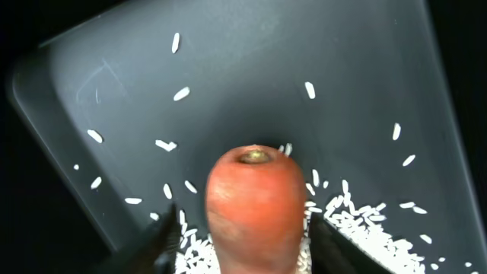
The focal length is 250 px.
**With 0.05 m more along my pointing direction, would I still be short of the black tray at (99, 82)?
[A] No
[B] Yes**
A

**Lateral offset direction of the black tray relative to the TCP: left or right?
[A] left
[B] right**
A

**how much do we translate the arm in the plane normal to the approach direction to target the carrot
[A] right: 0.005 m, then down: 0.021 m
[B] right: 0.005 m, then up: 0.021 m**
B

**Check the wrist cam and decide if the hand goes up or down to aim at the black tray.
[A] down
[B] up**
B

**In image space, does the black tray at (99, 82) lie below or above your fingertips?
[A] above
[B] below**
A

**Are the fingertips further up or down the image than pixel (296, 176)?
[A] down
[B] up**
A

